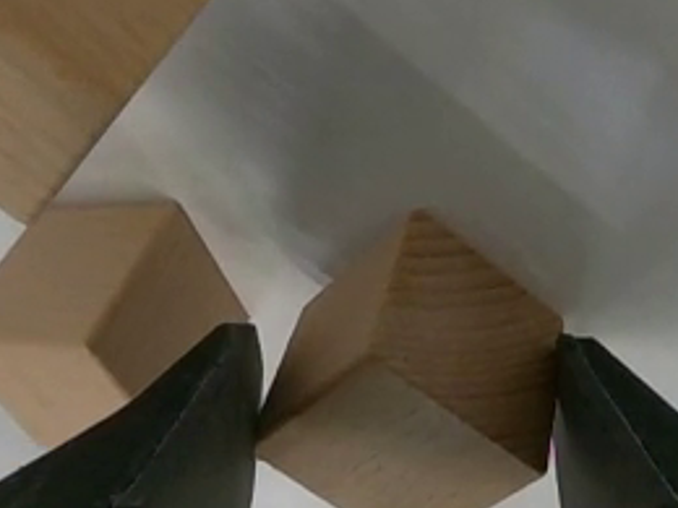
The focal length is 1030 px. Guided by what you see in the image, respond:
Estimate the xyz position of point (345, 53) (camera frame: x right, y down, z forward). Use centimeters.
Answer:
(0.1, -2.5, 12.9)

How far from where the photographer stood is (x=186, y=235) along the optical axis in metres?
0.17

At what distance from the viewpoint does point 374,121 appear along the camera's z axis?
13.6 centimetres

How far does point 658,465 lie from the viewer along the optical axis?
9.0 cm

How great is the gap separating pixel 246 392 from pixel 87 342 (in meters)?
0.03

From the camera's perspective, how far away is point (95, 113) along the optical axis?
0.11 m

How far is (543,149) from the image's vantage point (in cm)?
12.9

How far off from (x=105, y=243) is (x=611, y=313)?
0.256 feet

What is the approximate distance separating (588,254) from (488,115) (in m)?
0.03

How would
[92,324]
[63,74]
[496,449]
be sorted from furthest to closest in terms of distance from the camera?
1. [92,324]
2. [496,449]
3. [63,74]

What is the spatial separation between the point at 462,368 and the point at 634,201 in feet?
0.10

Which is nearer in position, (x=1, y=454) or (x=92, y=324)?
(x=92, y=324)

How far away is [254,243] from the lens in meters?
0.17

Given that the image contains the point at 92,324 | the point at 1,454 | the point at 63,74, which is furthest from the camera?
the point at 1,454

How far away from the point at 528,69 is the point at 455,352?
0.123 ft

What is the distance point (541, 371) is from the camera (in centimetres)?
14.1

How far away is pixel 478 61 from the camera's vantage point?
122mm

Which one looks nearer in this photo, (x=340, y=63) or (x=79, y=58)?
(x=79, y=58)

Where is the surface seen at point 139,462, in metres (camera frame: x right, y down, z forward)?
(-0.018, 0.018, 0.094)

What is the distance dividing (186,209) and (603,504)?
8.6 centimetres

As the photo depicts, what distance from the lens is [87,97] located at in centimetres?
10.8

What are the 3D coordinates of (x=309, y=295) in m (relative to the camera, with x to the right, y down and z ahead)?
(-0.005, 0.007, 0.170)
